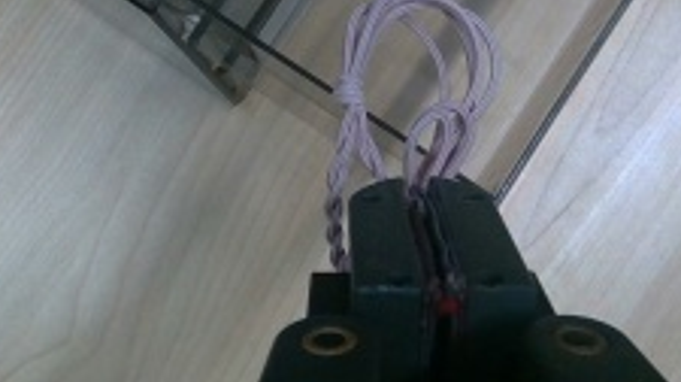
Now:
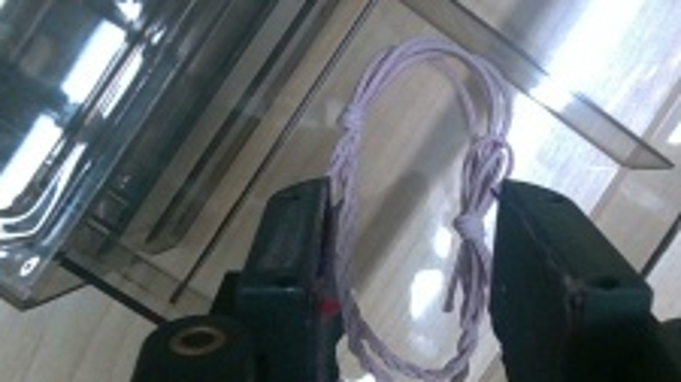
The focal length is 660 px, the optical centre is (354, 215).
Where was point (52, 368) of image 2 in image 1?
[131, 214]
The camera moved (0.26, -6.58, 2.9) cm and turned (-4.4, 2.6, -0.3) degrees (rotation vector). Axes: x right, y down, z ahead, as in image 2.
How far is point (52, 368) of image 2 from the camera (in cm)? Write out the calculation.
In image 1: (131, 214)
Lens distortion: small
Without the rotation = (131, 214) rotated by (4.4, -2.6, 0.3) degrees = (96, 161)
Parallax in y = 161 - 368 = -207 px
Pixels from centre = 161 - 215 = -54 px
Depth = (focal length · move down - pixels from centre · move ahead) / parallax = (660 · (-6.58) - (-54) · 2.9) / (-207) = (-4342.8 - (-156.6)) / (-207) = -4186.2 / (-207) = 20.2 cm
